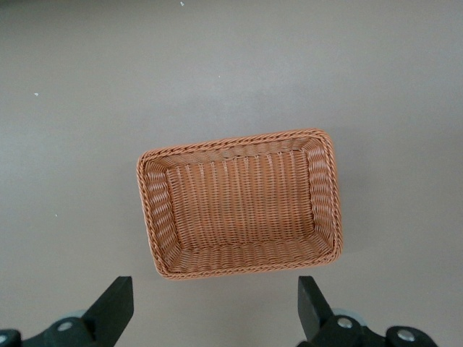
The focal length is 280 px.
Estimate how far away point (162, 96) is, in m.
0.532
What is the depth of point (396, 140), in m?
0.524
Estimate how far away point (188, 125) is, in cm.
53.7
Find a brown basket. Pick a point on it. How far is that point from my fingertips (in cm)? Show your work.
Where the fingertips would meet: pixel (216, 282), depth ≈ 16.4 cm
Brown basket: pixel (248, 204), depth ≈ 54.8 cm
Forward = object depth - fingertip depth = 54.8 - 16.4 = 38.4 cm
Right of the fingertips ≈ 3.9 cm
Down from the fingertips ≈ -0.8 cm
Distance = √(forward² + right² + down²) = √(38.4² + 3.9² + (-0.8)²) = 38.6 cm
